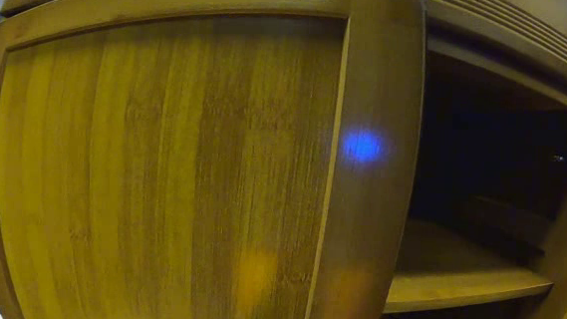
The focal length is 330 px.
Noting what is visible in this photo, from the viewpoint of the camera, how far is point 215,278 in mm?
125

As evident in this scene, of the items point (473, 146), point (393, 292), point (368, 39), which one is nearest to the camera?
point (368, 39)

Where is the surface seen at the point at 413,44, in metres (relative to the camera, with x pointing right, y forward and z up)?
(0.049, 0.108, 0.051)

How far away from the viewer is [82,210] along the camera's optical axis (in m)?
0.123

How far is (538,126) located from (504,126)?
0.065 m

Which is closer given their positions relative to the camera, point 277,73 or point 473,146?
point 277,73

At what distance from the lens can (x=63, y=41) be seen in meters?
0.113

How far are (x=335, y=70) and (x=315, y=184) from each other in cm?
4.9

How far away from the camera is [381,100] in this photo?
110 mm

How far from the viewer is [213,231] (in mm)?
123

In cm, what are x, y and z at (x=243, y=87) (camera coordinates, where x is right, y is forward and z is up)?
(-1.4, 11.5, 3.1)

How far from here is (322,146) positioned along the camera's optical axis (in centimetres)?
11.7

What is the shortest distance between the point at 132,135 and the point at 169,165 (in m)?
0.022

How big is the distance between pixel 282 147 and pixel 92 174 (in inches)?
3.27

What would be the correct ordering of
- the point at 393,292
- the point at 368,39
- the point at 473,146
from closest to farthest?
the point at 368,39 < the point at 393,292 < the point at 473,146

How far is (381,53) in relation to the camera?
10.8cm

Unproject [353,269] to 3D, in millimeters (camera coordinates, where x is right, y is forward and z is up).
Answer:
(29, 119, -50)

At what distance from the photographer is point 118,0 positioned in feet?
0.352

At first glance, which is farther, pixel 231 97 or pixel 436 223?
pixel 436 223

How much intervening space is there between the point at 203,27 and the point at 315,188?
0.083 metres

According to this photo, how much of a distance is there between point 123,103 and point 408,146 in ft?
0.371

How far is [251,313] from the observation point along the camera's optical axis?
4.97 inches

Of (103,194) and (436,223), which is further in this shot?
(436,223)
